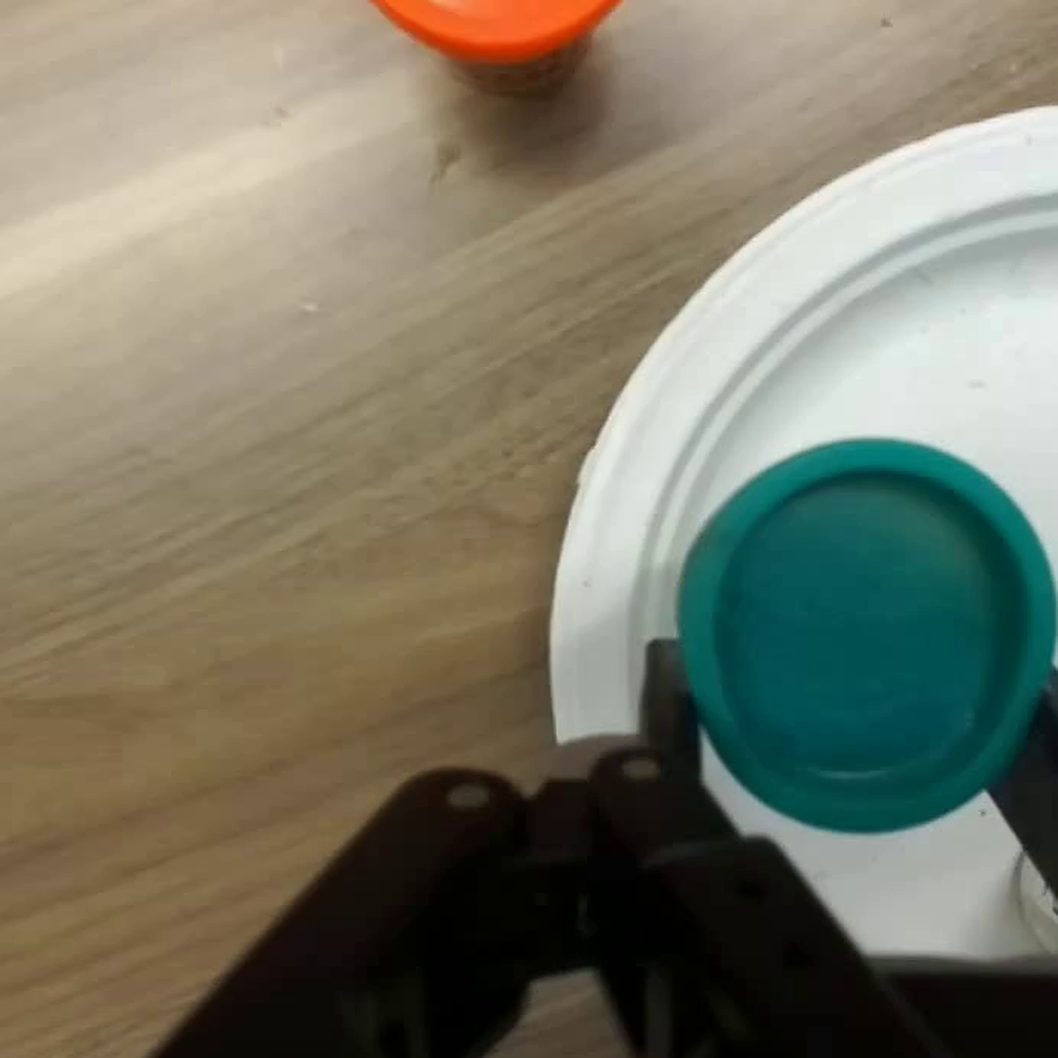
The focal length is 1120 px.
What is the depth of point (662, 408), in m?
0.219
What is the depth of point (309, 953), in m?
0.094
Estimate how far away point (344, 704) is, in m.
0.242
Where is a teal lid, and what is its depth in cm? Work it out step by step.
Position in the image: (863, 598)
Edges: (810, 450), (933, 818)
Size in the image = √((933 - 810)² + (818 - 450)²) = 388 px
Physical size ≈ 5.3 cm
Depth = focal length × physical size / size in the image = 1120 × 5.3 / 388 = 15.3 cm
